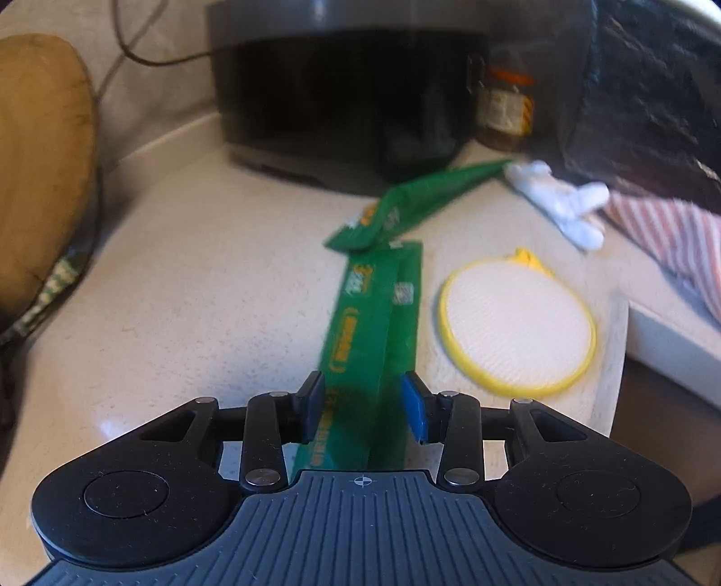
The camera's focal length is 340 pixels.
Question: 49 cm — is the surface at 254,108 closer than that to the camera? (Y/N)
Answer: Y

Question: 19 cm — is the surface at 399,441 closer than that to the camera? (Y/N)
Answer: Y

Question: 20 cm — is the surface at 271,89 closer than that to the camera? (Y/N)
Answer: N

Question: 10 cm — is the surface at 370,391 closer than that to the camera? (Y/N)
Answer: N

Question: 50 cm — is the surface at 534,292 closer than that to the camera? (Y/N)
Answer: Y

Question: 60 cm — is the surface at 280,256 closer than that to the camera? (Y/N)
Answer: Y

